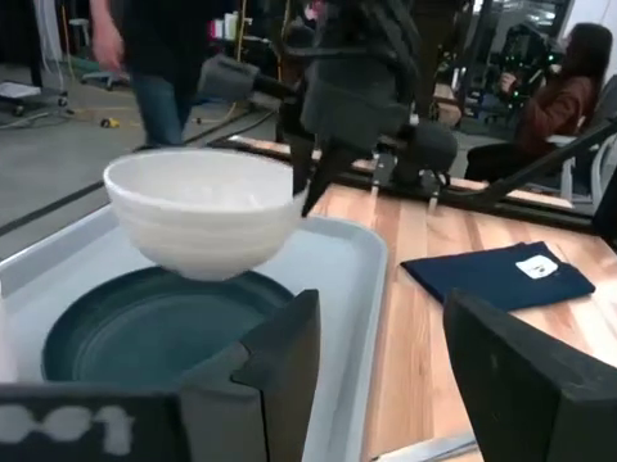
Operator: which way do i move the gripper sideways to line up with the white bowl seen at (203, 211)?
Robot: left
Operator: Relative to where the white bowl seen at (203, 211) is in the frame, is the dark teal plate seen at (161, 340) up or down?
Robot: down
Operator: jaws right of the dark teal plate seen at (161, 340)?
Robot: yes
